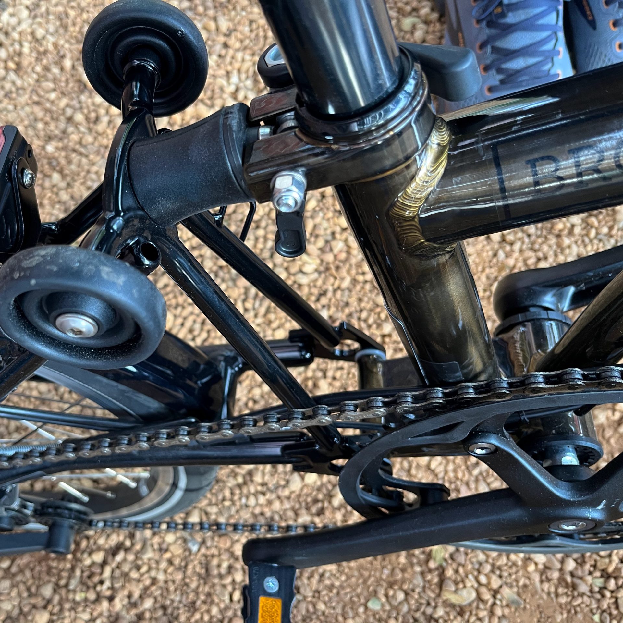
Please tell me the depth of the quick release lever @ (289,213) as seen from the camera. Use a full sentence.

Relative to the camera, the quick release lever @ (289,213) sits at a depth of 0.509 meters.

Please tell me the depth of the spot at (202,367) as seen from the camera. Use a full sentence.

Relative to the camera, the spot at (202,367) sits at a depth of 0.690 meters.

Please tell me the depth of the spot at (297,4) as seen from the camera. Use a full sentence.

Relative to the camera, the spot at (297,4) sits at a depth of 0.456 meters.

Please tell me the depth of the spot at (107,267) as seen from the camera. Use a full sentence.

Relative to the camera, the spot at (107,267) sits at a depth of 0.481 meters.

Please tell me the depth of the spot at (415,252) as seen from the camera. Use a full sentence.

Relative to the camera, the spot at (415,252) sits at a depth of 0.544 meters.

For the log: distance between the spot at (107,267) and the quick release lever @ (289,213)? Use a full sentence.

The quick release lever @ (289,213) lies at a distance from the spot at (107,267) of about 0.090 meters.

